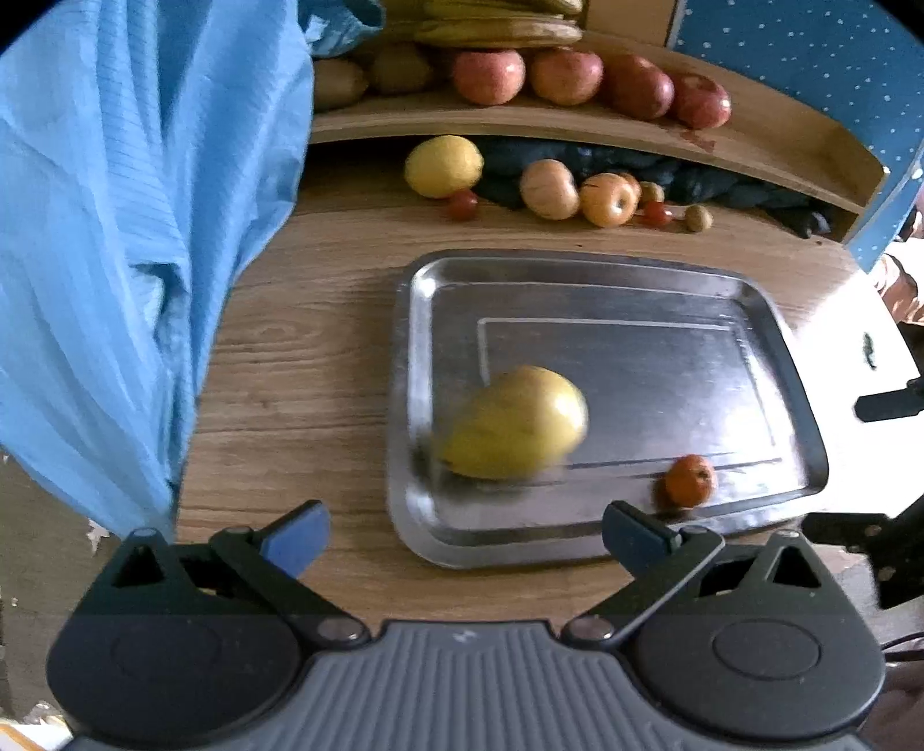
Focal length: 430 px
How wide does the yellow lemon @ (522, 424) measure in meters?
About 0.049 metres across.
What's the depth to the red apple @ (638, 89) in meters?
It's roughly 0.286 metres from the lens.
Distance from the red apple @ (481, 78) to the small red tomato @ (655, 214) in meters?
Roughly 0.188 metres.
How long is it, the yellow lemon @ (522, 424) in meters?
Around 0.070 metres long.
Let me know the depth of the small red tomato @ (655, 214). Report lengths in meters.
It's roughly 0.326 metres from the lens.
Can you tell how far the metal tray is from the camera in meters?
The metal tray sits about 0.268 metres away.
